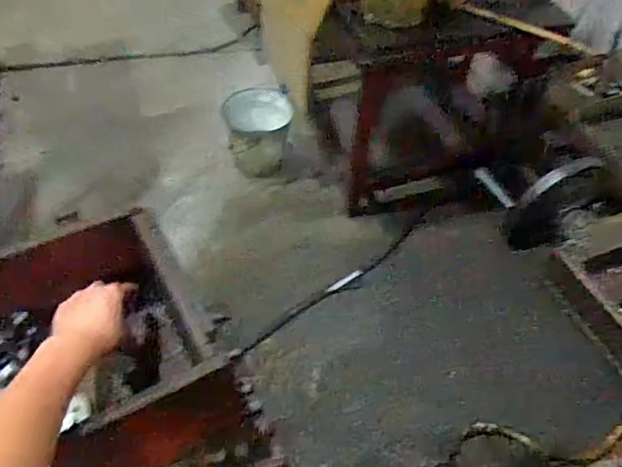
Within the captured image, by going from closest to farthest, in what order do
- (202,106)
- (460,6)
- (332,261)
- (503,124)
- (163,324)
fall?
1. (163,324)
2. (460,6)
3. (503,124)
4. (332,261)
5. (202,106)

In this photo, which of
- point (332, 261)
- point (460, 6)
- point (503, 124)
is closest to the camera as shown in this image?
point (460, 6)

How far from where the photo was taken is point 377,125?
1667 mm

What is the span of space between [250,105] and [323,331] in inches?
36.60

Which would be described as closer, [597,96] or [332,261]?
[597,96]

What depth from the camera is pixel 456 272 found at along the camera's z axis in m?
1.532

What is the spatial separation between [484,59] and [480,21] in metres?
0.135

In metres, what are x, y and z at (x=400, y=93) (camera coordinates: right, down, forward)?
(0.294, -0.460, 1.616)

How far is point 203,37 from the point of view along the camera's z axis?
2413 mm

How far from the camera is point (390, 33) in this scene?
1.437 m

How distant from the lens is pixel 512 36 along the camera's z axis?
1.406m

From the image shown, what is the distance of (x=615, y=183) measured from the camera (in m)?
1.399

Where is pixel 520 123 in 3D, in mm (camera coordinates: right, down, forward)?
(654, -344, 1532)

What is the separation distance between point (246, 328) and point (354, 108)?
2.635 ft

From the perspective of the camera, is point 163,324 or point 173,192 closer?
point 163,324

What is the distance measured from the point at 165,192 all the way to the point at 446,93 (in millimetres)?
1051

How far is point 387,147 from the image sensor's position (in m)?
1.700

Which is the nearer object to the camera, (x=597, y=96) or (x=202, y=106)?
(x=597, y=96)

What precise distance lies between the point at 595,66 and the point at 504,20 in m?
0.279

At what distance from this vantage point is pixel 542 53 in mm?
1396

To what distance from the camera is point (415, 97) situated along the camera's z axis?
1.625m

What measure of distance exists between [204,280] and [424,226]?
0.782m

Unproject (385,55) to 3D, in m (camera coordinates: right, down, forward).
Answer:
(0.234, -0.556, 1.532)
